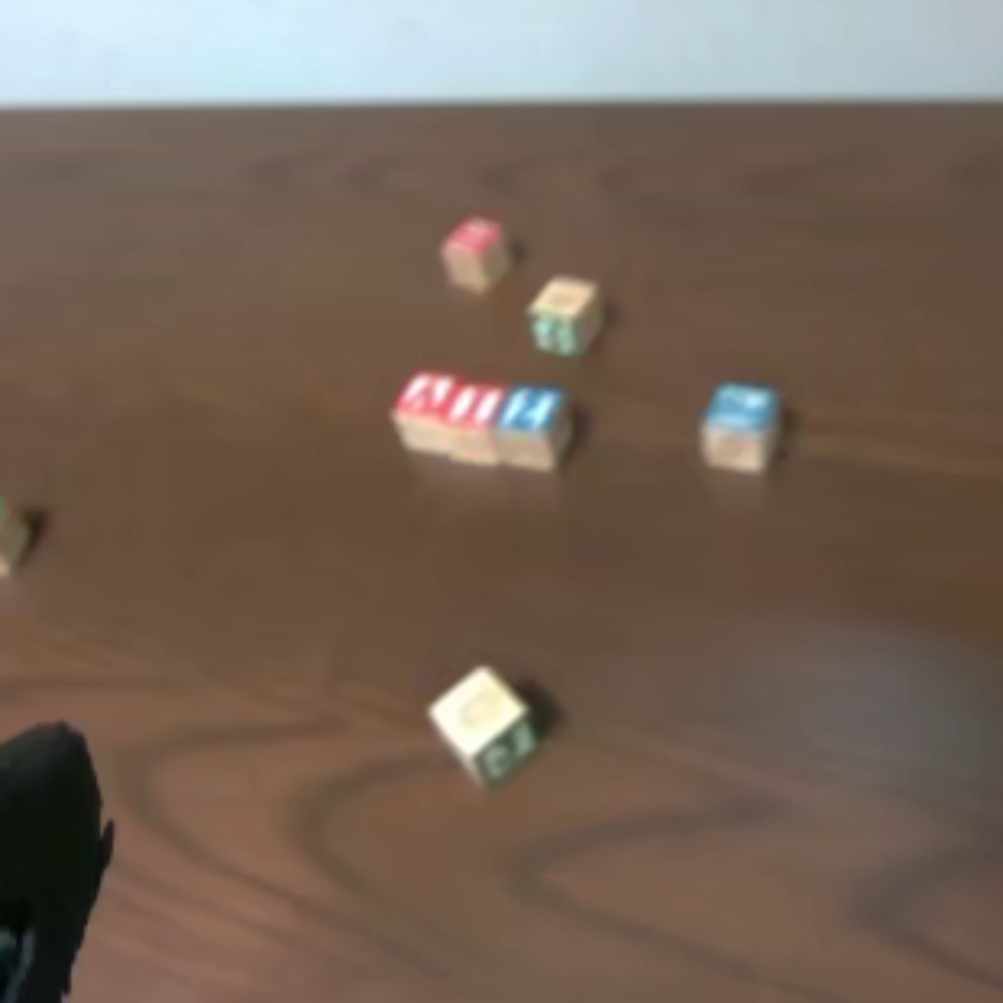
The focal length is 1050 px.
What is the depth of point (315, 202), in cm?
78.3
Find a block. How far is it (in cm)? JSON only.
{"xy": [480, 713], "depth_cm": 43.3}
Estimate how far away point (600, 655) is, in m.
0.478
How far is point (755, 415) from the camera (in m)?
0.522
